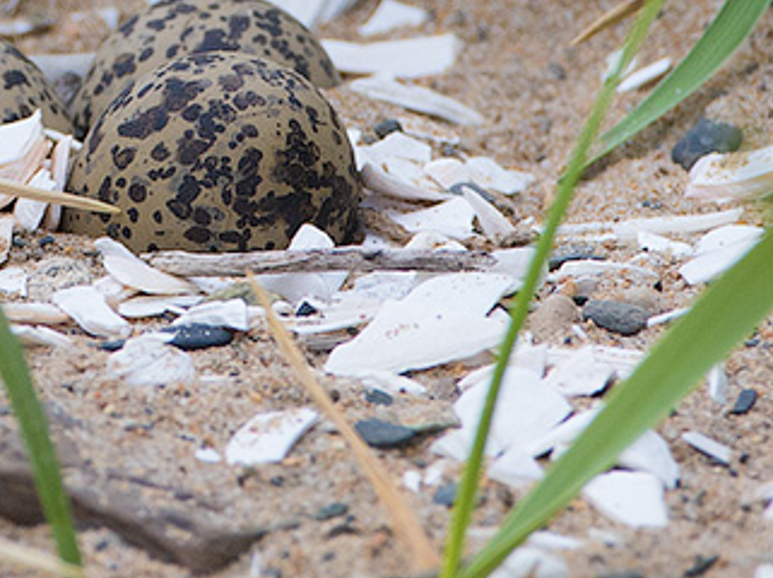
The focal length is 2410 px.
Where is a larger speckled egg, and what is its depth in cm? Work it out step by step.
Position in the image: (217, 160)
Endpoints: (73, 164), (350, 155)
Size in pixels = sqrt((350 - 73)^2 + (164 - 155)^2) = 277 px
True size ≈ 3.7 cm
Depth = focal length * true size / size in pixels = 2410 * 3.7 / 277 = 32.2 cm
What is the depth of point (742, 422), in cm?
26.3
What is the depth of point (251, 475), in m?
0.25
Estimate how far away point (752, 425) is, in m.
0.26
